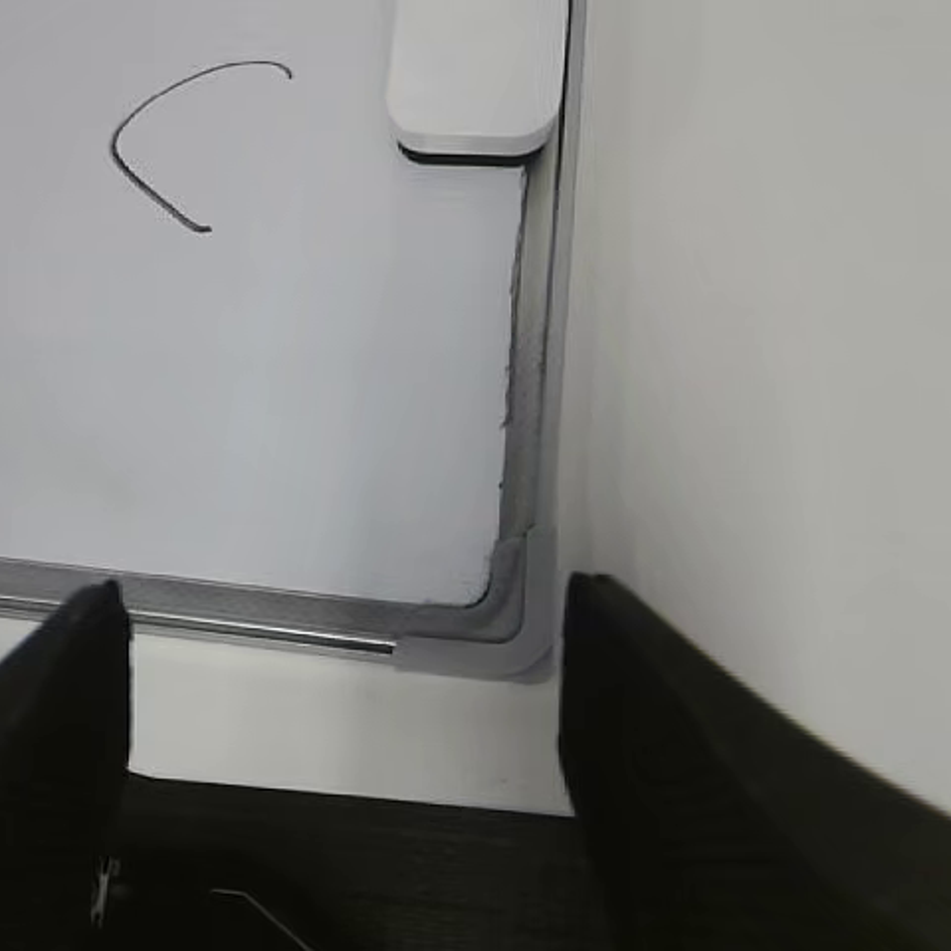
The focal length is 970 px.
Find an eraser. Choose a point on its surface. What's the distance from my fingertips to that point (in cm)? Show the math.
Where the fingertips would meet: at (339, 643), depth ~ 12.1 cm
Eraser: at (474, 76), depth ~ 36.9 cm
Forward = object depth - fingertip depth = 36.9 - 12.1 = 24.8 cm
Right of the fingertips ~ 4.8 cm
Down from the fingertips ~ -16.3 cm
Straight-line distance = sqrt(forward**2 + right**2 + down**2) = sqrt(24.8**2 + 4.8**2 + (-16.3)**2) = 30.1 cm
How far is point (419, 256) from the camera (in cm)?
35.1
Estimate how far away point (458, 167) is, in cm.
36.4
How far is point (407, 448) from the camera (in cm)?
32.6
